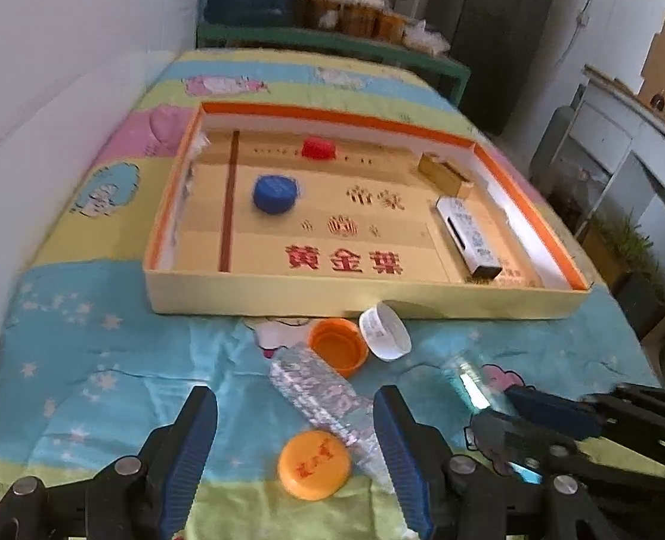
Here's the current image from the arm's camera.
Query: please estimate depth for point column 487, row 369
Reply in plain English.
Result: 7.9 inches.
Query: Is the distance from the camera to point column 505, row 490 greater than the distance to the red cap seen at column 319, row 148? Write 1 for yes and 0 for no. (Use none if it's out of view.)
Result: 0
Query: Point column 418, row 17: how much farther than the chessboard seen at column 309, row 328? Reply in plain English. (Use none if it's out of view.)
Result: none
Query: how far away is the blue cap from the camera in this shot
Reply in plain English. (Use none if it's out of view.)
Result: It's about 9.5 inches away.
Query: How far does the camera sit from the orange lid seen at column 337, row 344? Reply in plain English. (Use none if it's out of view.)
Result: Approximately 7.3 inches.
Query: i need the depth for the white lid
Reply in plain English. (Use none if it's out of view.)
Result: 6.9 inches from the camera.
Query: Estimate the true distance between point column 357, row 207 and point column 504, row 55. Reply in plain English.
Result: roughly 86.1 inches
